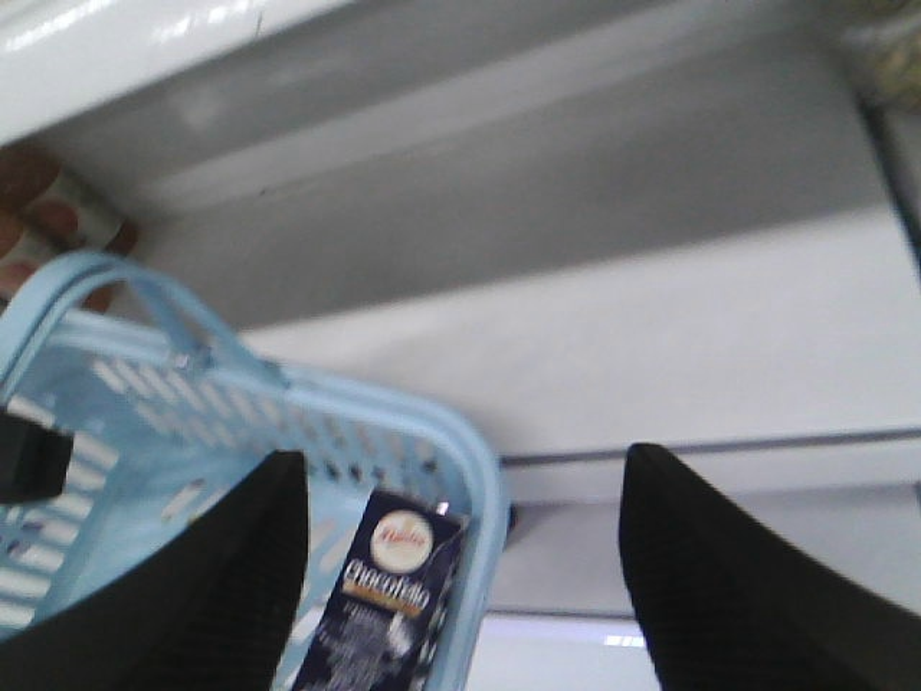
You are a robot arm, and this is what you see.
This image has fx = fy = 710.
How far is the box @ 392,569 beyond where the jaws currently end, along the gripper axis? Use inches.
4.7 inches ahead.
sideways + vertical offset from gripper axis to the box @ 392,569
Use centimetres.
Go 2.4 centimetres to the left and 11.4 centimetres down.
